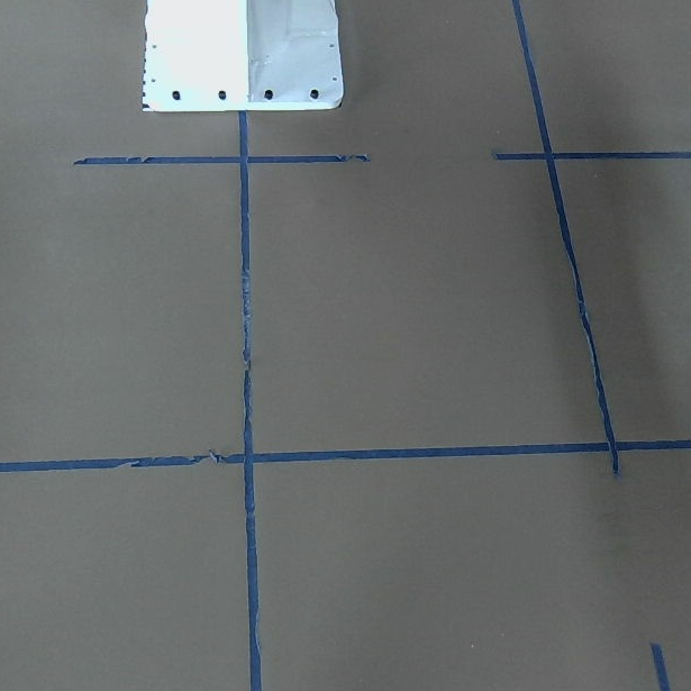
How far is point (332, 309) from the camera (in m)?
0.91
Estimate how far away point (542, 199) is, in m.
0.99
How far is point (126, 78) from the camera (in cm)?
103.7
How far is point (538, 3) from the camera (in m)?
1.13
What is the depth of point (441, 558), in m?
0.80
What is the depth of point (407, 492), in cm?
82.5
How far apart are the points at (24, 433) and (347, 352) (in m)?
0.37
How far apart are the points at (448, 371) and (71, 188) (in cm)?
51.2
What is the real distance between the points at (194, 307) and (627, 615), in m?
0.57
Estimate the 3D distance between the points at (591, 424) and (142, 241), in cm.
56.3
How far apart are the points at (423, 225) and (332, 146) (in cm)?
16.3
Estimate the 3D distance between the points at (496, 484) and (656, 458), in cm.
18.1
